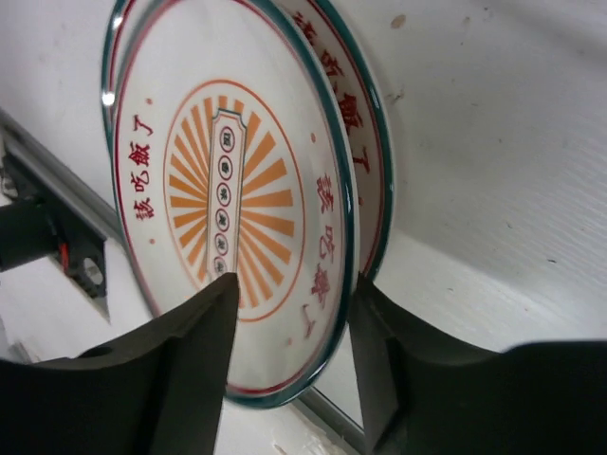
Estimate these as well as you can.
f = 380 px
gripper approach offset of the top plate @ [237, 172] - 56 mm
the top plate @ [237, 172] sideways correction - 27 mm to the left
